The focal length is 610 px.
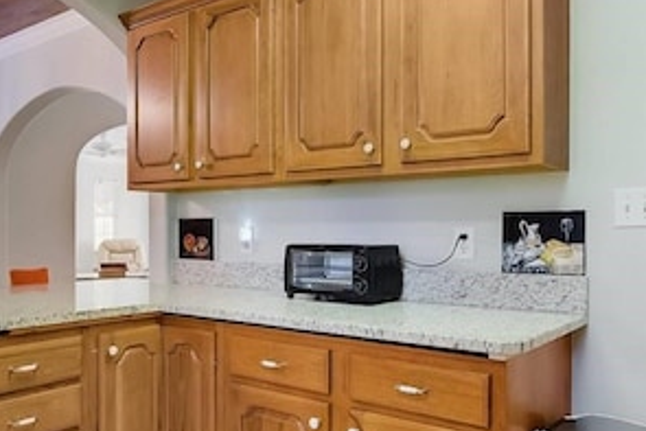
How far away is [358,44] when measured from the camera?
2108 millimetres

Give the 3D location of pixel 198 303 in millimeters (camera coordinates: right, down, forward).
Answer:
(-453, 316, 2151)

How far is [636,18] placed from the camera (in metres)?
1.93

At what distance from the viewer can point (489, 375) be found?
59.2 inches

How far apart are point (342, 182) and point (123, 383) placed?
1126mm

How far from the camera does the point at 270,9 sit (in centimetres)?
231

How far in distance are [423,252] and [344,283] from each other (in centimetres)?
35

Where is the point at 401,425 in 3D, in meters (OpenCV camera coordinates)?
(0.20, 0.56, 1.63)

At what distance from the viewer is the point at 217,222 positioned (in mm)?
2921

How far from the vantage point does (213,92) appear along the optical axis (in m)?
2.48

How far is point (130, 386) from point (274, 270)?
856mm

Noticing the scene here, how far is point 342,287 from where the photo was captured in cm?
214

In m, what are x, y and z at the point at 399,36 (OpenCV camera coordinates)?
(0.24, -0.58, 2.02)

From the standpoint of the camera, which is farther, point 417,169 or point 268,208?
point 268,208

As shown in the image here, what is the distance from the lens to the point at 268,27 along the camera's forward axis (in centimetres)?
232

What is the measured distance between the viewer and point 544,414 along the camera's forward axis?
174cm

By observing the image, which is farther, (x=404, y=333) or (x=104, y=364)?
(x=104, y=364)

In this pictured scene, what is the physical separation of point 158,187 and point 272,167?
676mm

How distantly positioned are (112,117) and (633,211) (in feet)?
13.7

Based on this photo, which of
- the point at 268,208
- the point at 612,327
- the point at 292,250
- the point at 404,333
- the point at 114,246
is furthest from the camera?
the point at 114,246

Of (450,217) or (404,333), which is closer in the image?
(404,333)

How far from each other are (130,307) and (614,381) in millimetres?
1555

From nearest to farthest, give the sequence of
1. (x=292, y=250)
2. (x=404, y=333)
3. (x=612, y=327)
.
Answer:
(x=404, y=333) < (x=612, y=327) < (x=292, y=250)
